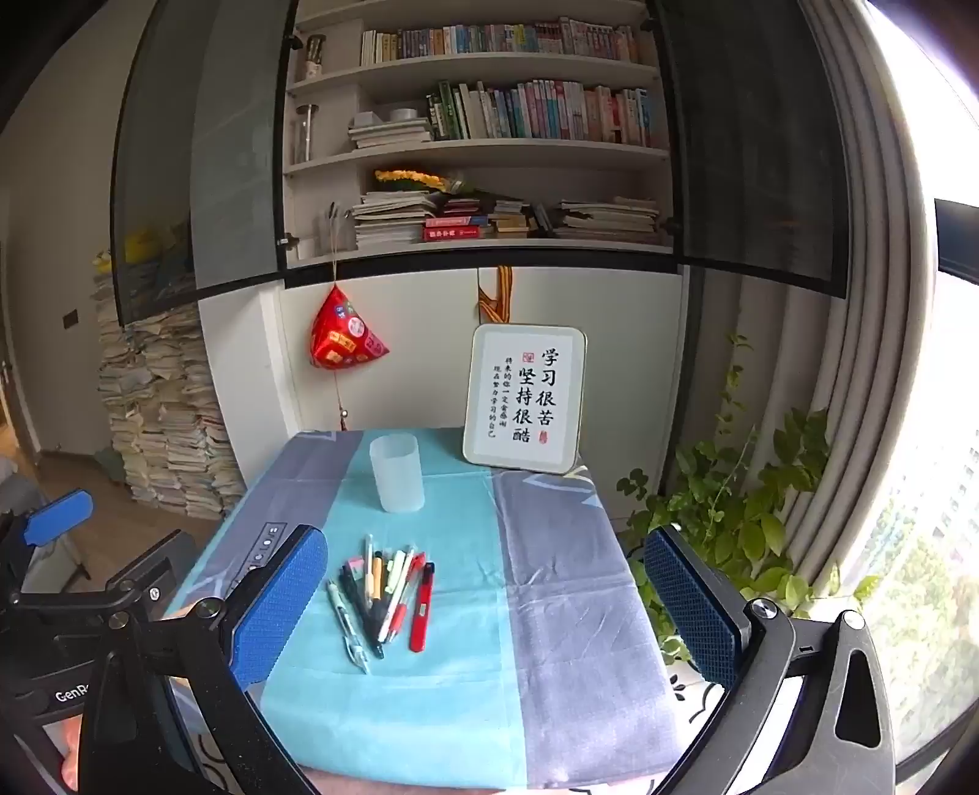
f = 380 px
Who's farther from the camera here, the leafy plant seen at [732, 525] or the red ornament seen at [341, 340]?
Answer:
The red ornament is the farther one.
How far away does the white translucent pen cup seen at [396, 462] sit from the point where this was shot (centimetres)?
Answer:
48.8 cm from the camera.
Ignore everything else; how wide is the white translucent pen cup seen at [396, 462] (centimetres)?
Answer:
About 6.4 cm, judging by the image.
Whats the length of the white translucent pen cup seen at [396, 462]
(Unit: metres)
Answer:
I'd guess 0.115 m.
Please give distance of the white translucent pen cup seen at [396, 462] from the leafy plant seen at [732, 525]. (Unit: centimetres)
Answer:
60.3 cm
